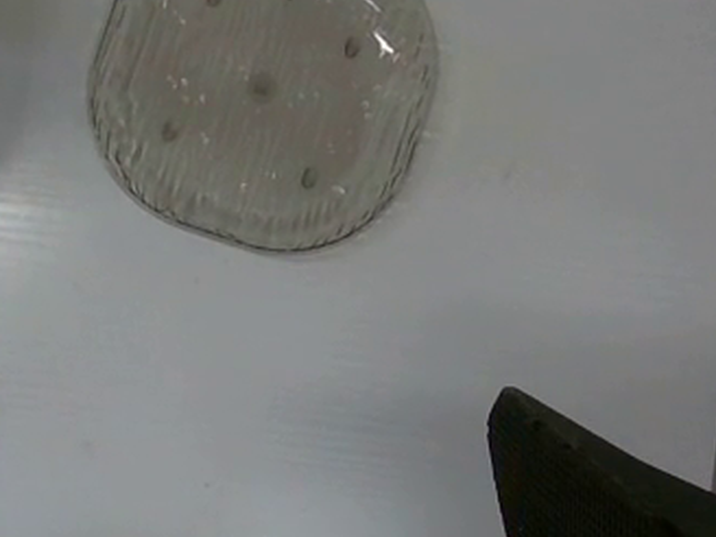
In camera coordinates, the point at <42, 206> has a depth of 37 cm.
From where the picture was taken, the point at <400, 452> is about 40 cm away.
Of the point at <22, 228> and the point at <666, 27>, the lower depth value goes to the point at <22, 228>.
The straight-line distance between the point at <666, 27> and the point at <284, 243> is 21 cm.
The point at <518, 383> lies at a distance from the point at <42, 206> of about 23 cm.
distance from the point at <400, 452> to the point at <225, 175> is roughly 15 cm
The point at <225, 175> sits 38 cm from the camera.
